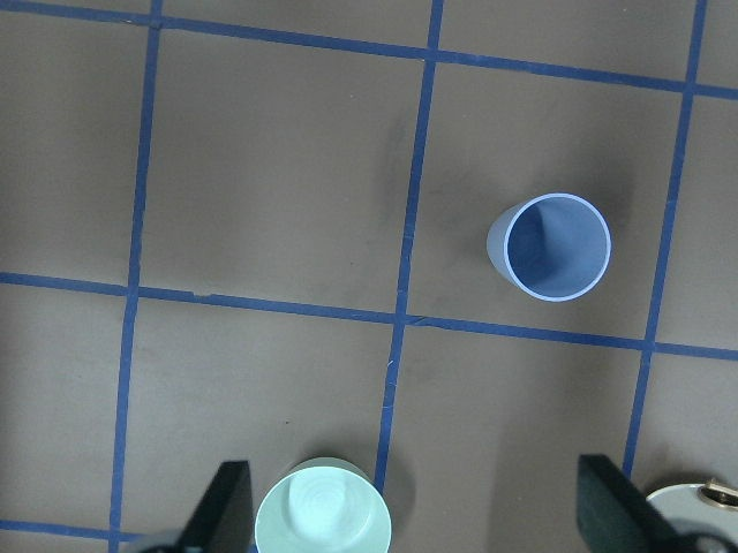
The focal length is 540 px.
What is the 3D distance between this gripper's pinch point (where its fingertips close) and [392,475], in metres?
0.37

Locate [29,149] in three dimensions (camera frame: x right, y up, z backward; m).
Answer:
(-0.301, 0.112, -0.470)

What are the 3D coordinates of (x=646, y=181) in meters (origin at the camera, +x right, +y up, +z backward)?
(0.250, 0.087, -0.487)

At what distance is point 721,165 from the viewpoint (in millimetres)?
487

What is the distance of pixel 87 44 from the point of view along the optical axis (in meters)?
0.46

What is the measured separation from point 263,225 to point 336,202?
0.07 metres

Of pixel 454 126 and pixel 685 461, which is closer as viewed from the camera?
pixel 454 126

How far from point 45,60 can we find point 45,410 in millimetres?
315

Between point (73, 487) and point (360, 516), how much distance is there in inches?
10.71

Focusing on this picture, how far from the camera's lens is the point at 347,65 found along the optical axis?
47.0cm

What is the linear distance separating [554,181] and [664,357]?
0.649 ft

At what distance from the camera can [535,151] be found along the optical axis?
18.97 inches

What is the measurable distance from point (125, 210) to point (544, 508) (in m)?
0.48

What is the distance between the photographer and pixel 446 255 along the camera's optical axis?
19.26 inches

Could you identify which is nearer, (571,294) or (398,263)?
(571,294)

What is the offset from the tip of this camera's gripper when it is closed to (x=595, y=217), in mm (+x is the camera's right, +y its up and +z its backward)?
(151, 101, -228)

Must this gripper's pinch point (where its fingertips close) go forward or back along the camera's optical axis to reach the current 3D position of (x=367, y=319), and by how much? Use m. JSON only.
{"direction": "forward", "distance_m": 0.333}

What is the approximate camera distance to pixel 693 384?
0.51 m

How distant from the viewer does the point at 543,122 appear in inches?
18.87

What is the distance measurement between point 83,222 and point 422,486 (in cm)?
39.5

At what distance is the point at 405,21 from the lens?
467mm

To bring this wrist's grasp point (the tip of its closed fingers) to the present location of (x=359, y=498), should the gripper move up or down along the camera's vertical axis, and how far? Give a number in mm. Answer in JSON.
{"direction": "down", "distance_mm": 152}

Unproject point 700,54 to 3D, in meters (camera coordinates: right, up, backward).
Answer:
(0.294, 0.198, -0.476)

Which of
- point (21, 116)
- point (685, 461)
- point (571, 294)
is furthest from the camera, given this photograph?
point (685, 461)

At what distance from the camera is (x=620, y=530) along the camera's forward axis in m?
0.12

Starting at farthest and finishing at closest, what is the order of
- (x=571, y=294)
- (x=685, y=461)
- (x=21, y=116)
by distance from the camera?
1. (x=685, y=461)
2. (x=21, y=116)
3. (x=571, y=294)

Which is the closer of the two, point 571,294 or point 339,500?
point 571,294
